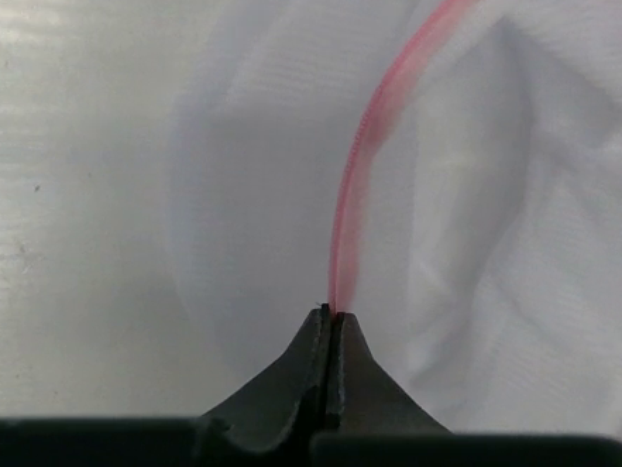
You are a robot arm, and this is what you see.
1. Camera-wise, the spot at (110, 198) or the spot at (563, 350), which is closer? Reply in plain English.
The spot at (110, 198).
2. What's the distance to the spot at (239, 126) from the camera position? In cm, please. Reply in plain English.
It's roughly 20cm from the lens.
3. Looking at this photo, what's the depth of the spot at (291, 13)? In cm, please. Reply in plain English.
The spot at (291, 13) sits about 20cm away.
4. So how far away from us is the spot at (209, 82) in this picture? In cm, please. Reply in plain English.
It's roughly 20cm from the lens.
